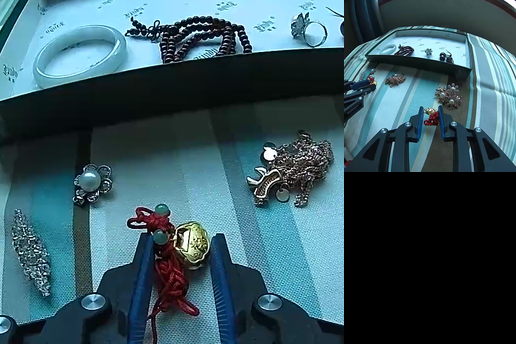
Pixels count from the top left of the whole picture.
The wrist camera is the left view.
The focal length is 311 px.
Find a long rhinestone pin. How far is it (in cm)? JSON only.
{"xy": [30, 251], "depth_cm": 12.4}
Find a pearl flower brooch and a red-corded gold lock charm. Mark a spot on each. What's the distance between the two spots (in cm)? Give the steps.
Pearl flower brooch: at (93, 183), depth: about 14.3 cm
Red-corded gold lock charm: at (191, 245), depth: about 11.7 cm
Offset across the image: about 5.1 cm
Depth offset = 14.3 - 11.7 = 2.6 cm
Straight-line distance = sqrt(offset across the image^2 + depth offset^2) = sqrt(5.1^2 + 2.6^2) = 5.7 cm
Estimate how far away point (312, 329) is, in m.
0.062
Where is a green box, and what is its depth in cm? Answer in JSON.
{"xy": [213, 84], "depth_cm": 15.3}
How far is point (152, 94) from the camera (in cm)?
15.3
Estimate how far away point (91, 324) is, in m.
0.066
